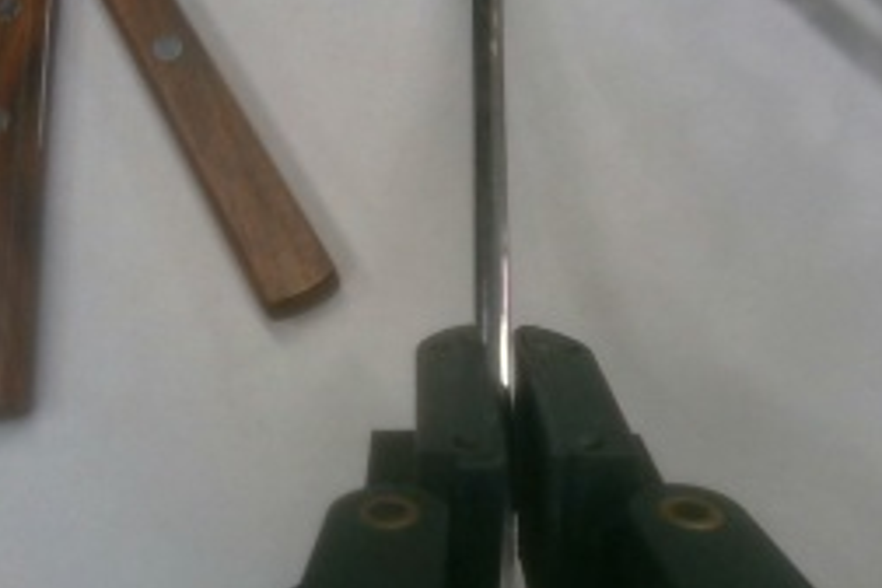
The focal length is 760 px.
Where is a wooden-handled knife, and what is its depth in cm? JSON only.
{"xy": [267, 229], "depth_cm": 14.7}
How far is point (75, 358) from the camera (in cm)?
15.7
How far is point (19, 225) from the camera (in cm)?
15.5
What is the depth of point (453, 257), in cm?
15.5
